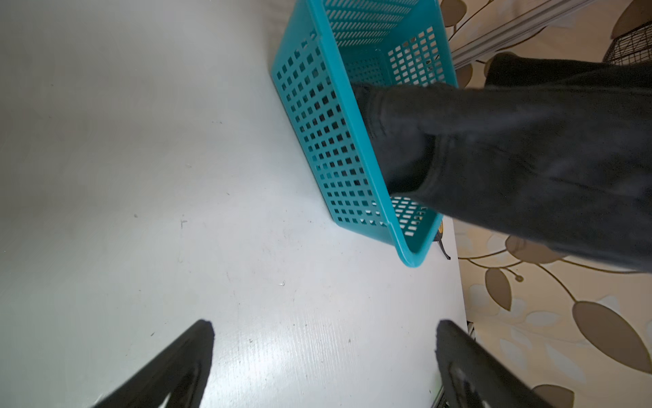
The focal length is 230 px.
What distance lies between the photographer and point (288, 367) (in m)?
0.226

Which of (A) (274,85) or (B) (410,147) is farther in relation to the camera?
(A) (274,85)

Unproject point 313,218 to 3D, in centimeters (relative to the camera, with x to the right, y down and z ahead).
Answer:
(-1.4, 1.8, 26.9)

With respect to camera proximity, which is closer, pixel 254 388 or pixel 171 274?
pixel 171 274

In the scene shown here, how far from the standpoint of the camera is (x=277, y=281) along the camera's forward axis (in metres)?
0.227

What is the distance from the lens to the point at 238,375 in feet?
0.629

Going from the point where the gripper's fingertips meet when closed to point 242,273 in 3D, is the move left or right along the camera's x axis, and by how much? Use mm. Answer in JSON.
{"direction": "left", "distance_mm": 73}

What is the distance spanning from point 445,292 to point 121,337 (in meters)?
0.590

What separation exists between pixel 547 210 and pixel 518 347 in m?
0.679

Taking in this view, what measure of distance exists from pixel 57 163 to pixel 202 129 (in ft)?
0.283

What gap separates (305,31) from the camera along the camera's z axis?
0.180 meters

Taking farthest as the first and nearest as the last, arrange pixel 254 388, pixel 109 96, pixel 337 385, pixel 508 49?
1. pixel 508 49
2. pixel 337 385
3. pixel 254 388
4. pixel 109 96

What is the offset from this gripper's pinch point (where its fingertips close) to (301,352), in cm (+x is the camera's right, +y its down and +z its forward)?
(-2.5, 9.5, 14.4)

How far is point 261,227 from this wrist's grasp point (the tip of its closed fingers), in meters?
0.143

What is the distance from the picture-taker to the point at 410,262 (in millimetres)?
228

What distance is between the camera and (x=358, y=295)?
0.313m

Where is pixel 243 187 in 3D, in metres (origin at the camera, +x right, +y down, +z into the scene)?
(-0.076, -0.013, 0.211)

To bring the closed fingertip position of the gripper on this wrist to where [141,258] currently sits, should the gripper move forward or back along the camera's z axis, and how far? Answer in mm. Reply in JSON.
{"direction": "forward", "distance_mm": 60}

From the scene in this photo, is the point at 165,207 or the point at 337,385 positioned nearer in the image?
the point at 165,207

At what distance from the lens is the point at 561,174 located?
16.4 centimetres

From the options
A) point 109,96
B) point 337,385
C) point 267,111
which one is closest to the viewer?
point 109,96

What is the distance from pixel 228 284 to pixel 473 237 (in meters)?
0.708

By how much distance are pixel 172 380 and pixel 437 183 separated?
22.9 centimetres

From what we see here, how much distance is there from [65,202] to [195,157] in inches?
3.04

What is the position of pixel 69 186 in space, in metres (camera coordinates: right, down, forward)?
(-0.151, -0.009, 0.134)

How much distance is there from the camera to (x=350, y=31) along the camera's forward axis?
0.301 meters

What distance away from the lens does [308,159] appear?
0.263 meters
